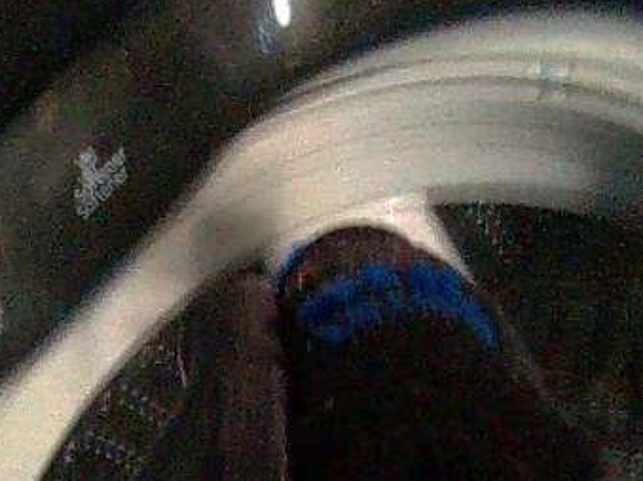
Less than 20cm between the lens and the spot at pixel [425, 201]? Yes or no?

No.

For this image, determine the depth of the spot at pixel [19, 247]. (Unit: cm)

Looks like 30.8cm.

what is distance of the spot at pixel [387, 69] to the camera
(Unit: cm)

It's 36.2cm away.

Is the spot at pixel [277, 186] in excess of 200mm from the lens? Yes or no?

Yes.

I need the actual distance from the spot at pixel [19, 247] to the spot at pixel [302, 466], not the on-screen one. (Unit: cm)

~27.5cm

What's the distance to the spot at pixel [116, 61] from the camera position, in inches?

The camera is 11.8in from the spot at pixel [116, 61].

